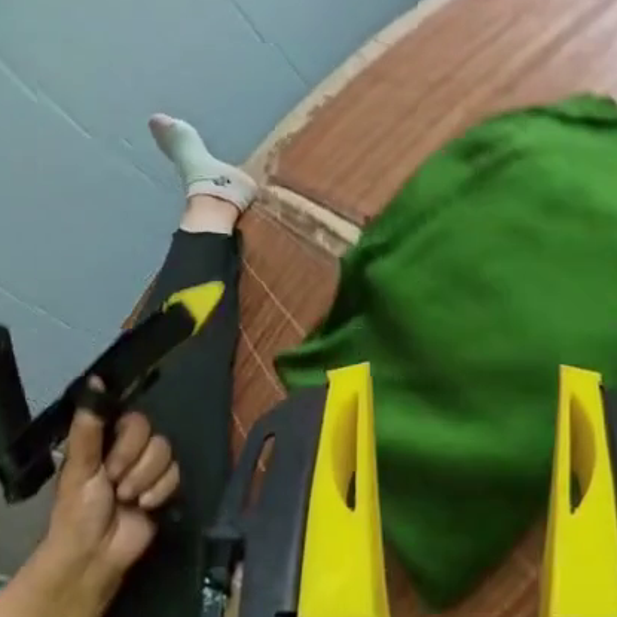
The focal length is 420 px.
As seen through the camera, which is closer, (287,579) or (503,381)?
(287,579)

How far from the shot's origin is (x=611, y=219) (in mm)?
197

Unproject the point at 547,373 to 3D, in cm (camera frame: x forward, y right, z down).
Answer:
(18.3, 11.9, 3.1)

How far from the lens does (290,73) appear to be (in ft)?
3.911

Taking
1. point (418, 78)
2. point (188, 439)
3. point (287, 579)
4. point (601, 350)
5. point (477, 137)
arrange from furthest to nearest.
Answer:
point (418, 78)
point (188, 439)
point (477, 137)
point (601, 350)
point (287, 579)

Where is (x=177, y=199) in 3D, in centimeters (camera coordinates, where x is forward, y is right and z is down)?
(126.5, -40.5, -32.6)

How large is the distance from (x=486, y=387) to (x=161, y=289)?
0.468 metres

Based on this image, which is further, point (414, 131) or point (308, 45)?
point (308, 45)

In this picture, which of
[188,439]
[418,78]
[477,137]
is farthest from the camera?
[418,78]

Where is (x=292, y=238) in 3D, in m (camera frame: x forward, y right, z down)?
(0.540, -0.023, -0.088)

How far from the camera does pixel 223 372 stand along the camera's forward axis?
487 millimetres

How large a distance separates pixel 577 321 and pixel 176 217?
1262 millimetres

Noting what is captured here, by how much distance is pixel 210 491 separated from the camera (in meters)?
0.382

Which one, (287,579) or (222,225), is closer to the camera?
(287,579)

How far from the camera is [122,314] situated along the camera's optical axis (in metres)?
1.344

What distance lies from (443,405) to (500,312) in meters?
0.064

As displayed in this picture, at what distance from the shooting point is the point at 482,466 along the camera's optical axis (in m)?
0.196

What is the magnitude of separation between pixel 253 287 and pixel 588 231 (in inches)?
16.85

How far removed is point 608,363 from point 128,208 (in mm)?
1300

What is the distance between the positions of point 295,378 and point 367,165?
0.289m

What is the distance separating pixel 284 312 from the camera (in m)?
0.470

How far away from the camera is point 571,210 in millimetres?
220

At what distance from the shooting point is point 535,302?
208mm
